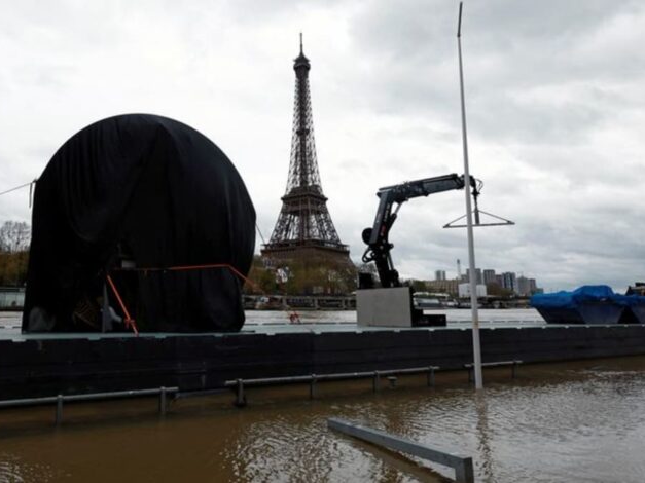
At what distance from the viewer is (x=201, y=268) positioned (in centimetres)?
1228

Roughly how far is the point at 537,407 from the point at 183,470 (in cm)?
760

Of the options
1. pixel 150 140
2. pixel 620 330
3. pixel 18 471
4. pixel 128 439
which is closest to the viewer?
pixel 18 471

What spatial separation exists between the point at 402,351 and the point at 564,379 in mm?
4992

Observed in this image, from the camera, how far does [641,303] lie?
26305mm

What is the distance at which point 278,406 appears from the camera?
33.8 feet

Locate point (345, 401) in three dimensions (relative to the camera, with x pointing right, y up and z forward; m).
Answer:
(0.48, -3.41, 11.00)

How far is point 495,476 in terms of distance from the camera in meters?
5.95

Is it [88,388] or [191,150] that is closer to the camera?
[88,388]

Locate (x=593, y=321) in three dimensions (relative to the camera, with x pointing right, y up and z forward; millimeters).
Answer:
(12962, -3827, 25071)

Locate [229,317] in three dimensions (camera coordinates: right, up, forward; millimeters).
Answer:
(-2241, -1827, 12400)

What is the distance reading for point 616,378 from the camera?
15.6m

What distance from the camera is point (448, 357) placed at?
15301 mm

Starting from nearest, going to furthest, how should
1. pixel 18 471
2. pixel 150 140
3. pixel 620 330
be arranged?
pixel 18 471 → pixel 150 140 → pixel 620 330

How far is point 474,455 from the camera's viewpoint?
685cm

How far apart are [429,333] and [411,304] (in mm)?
4572

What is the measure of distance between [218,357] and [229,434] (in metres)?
3.00

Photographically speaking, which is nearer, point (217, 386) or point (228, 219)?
point (217, 386)

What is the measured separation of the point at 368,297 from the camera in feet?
70.0

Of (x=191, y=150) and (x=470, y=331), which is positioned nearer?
(x=191, y=150)

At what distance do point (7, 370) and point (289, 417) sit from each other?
4973 millimetres

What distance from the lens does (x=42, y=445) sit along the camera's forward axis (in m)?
7.13

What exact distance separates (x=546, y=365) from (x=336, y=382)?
9023mm
